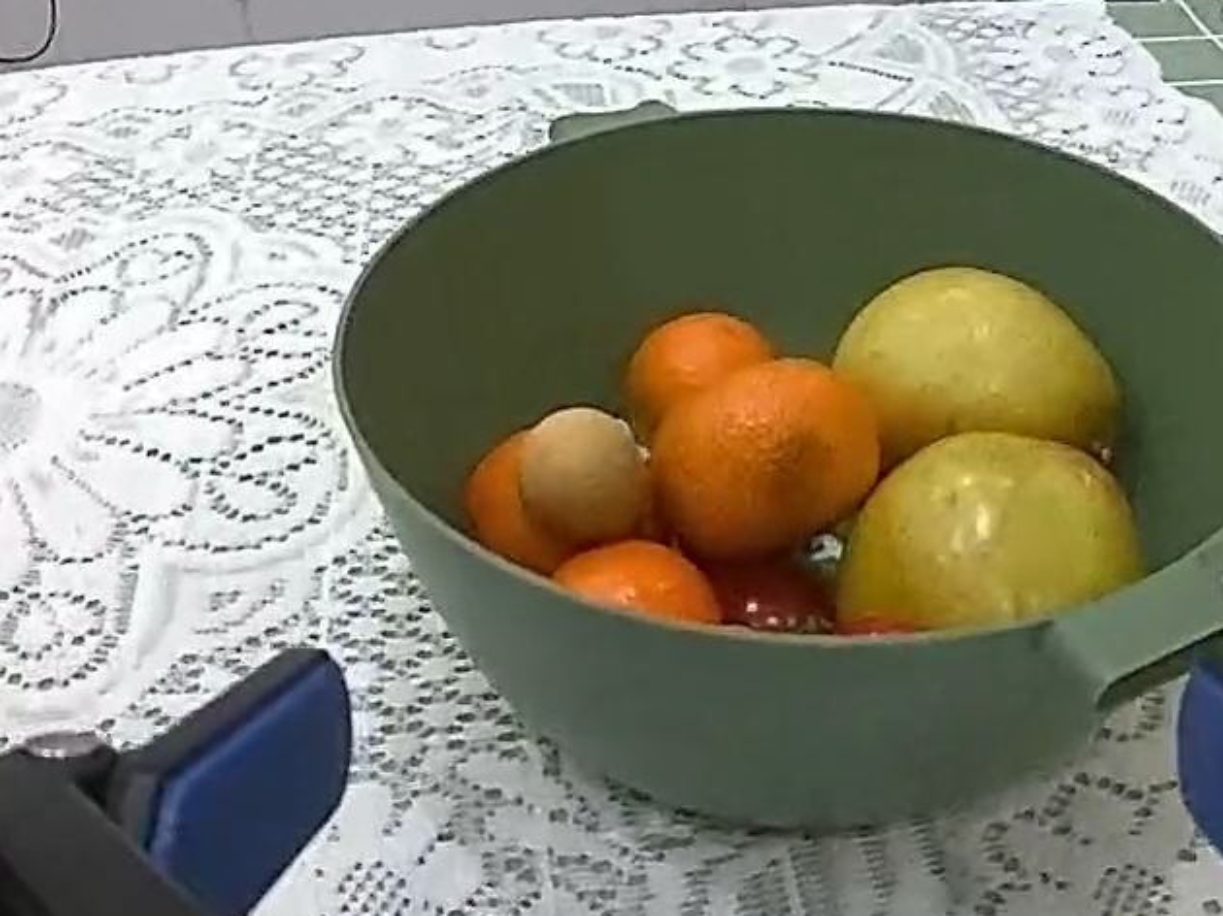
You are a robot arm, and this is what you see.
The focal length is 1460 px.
teleop here, will the yellow fruit at <579, 458> fit between the pads at 10 millimetres open?
no
closer to camera: the yellow fruit at <579, 458> or the green bowl?
yellow fruit
Taking depth into account, what's the distance between the yellow fruit at <579, 458> and the green bowl at <503, 309>? Give it in mm. Leave out the unit.
74
